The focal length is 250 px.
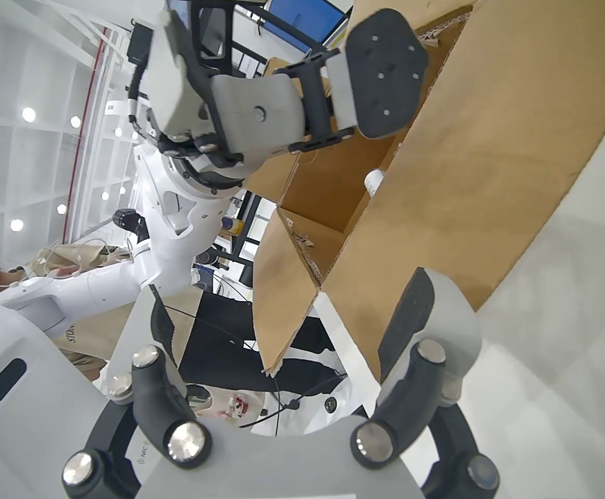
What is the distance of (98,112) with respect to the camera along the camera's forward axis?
4286 millimetres

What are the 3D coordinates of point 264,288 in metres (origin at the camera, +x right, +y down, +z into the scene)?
(-0.055, 0.059, 0.366)

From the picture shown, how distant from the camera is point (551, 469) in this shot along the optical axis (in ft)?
0.539

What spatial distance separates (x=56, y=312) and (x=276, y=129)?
572mm

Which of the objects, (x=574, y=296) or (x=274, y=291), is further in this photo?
(x=274, y=291)

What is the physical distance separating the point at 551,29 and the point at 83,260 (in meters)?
1.207

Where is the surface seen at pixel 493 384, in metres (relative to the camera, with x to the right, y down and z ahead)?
(0.174, 0.124, 0.222)

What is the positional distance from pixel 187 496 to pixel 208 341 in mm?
926

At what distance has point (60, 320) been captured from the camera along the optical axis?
0.450 m

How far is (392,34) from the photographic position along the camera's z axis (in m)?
0.125

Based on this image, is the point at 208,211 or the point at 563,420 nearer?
the point at 563,420

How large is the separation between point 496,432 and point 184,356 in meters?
0.874

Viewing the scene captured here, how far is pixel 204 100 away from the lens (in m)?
0.116

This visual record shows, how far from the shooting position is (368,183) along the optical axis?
0.434 meters

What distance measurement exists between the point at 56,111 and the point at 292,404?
569.7 centimetres

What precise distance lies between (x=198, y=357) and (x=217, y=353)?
0.213ft

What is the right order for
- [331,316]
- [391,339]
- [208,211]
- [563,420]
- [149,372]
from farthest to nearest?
[331,316] > [208,211] > [563,420] > [391,339] > [149,372]

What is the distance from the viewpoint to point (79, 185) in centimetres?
452.2

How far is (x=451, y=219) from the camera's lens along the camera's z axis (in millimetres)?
146

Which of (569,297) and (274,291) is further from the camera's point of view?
(274,291)

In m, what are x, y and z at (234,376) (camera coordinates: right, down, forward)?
(-0.251, 0.477, 0.921)

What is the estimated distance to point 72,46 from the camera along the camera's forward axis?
360.5 cm

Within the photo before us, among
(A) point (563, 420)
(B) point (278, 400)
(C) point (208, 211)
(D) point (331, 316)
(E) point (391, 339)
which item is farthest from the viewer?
(B) point (278, 400)
